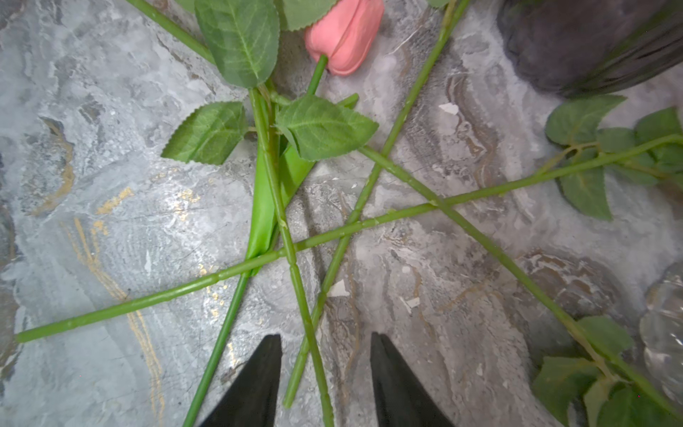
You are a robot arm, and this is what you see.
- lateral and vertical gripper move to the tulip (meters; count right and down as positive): 0.007, -0.109
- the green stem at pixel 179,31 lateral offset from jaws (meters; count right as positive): -0.087
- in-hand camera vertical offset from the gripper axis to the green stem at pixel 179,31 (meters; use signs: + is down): -0.112
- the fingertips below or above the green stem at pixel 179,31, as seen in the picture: below
